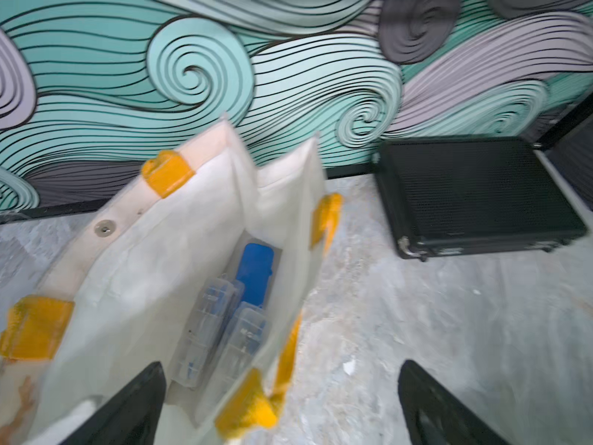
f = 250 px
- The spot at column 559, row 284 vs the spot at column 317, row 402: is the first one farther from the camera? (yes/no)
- yes
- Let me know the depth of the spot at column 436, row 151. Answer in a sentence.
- That's 46.6cm.
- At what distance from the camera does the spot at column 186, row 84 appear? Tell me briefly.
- Around 33.0cm.
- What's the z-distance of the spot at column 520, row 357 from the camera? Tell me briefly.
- 38.0cm.
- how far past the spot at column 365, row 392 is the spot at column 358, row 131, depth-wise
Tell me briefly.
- 13.3cm behind.
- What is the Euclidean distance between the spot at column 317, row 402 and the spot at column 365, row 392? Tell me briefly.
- 6.7cm or so.
